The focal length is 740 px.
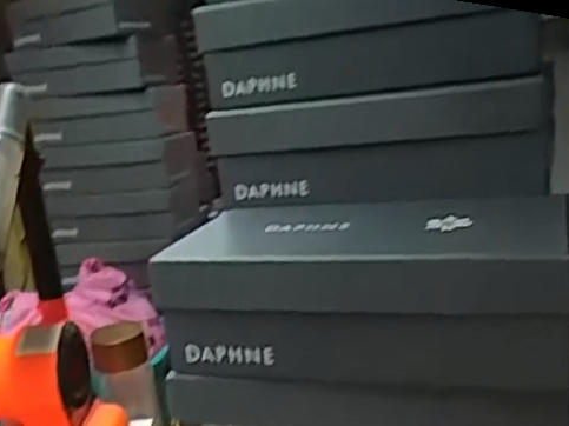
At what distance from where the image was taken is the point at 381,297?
50.0 centimetres

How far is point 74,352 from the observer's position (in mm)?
923

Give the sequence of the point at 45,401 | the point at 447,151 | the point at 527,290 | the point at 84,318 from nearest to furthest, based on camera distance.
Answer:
the point at 527,290 < the point at 447,151 < the point at 45,401 < the point at 84,318

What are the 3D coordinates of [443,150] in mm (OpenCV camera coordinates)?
(131, -52, 618)

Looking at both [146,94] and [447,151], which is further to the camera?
[146,94]

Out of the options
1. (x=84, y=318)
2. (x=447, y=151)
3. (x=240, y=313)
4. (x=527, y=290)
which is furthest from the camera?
(x=84, y=318)

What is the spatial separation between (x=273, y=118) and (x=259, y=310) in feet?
0.67

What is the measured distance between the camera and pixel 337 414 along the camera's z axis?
553 millimetres

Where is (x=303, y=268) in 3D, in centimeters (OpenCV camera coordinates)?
(1.3, 3.9, 51.9)

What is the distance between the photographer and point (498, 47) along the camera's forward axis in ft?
2.11

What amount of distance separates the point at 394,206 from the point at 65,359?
1.617 ft

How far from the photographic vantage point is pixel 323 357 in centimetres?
53.6

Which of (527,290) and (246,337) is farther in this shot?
(246,337)

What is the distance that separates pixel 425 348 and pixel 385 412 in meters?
0.07

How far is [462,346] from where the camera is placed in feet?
1.64

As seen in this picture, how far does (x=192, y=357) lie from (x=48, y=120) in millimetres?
973

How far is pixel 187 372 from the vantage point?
57.7cm

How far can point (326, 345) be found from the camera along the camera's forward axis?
53.2 centimetres

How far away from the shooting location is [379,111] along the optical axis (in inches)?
25.45

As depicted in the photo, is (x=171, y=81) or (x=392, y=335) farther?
(x=171, y=81)

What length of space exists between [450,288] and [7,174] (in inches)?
20.99

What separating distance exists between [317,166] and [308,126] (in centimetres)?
3.8

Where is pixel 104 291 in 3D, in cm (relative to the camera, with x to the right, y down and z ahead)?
(-30.9, 13.4, 126.5)
